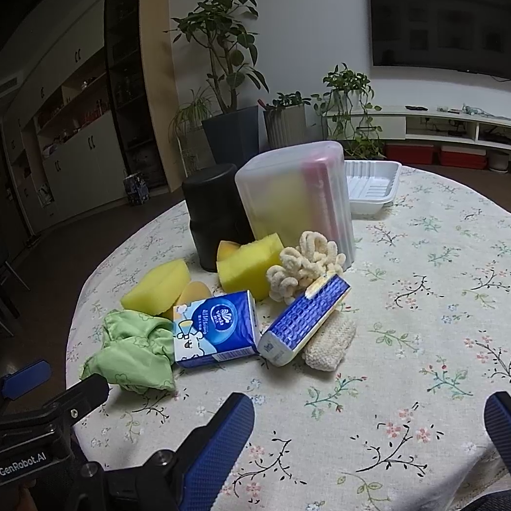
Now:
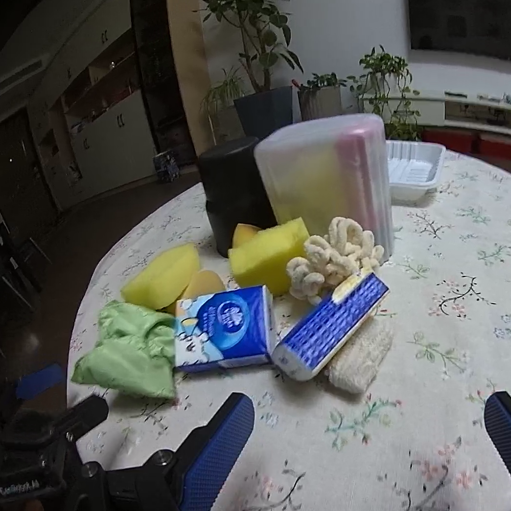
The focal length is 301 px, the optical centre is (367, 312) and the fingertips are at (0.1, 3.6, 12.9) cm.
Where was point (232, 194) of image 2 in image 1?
[213, 215]
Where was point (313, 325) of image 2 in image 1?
[290, 316]
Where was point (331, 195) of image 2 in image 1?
[299, 213]
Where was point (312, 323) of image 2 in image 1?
[290, 314]
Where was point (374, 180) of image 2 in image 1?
[335, 200]
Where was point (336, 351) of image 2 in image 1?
[310, 337]
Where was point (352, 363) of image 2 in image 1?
[323, 347]
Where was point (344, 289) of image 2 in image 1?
[314, 288]
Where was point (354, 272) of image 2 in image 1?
[321, 275]
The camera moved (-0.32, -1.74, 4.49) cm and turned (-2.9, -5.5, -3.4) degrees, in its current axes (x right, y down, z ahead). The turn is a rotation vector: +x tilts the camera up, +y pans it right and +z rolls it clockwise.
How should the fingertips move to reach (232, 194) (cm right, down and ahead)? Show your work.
Match in image 1: (213, 215)
Lens distortion: too large to triangulate
Depth ≈ 25.4 cm
Right of the camera ≈ -13.0 cm
Down from the camera ≈ -11.4 cm
Offset = (right, down, depth) − fingertips = (-13.0, -11.4, 25.4) − (0.1, 3.6, 12.9) = (-13.1, -15.0, 12.5) cm
Would the fingertips close on that exact spot? no
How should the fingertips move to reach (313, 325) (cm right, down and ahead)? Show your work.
Match in image 1: (290, 316)
Lens distortion: small
Corrected for the turn = (290, 316) rotated by (2.9, 5.5, 3.4) degrees = (320, 297)
Parallax in y = 297 − 325 = -28 px
Pixels from centre = 297 − 312 = -15 px
Depth = (focal length × move down − pixels from centre × move ahead) ÷ parallax = (301 × (-1.74) − (-15) × 4.49) ÷ (-28) = (-523.74 − (-67.35)) ÷ (-28) = -456.39 ÷ (-28) = 16.3 cm
Right of the camera = (x − centre x) × depth ÷ focal length = (313 − 367) × 16.3 ÷ 301 = -2.9 cm
Down from the camera = (y − centre y) × depth ÷ focal length = (325 − 312) × 16.3 ÷ 301 = 0.7 cm
Offset = (right, down, depth) − fingertips = (-2.9, 0.7, 16.3) − (0.1, 3.6, 12.9) = (-3.0, -2.9, 3.4) cm
Would the fingertips close on that exact spot? no
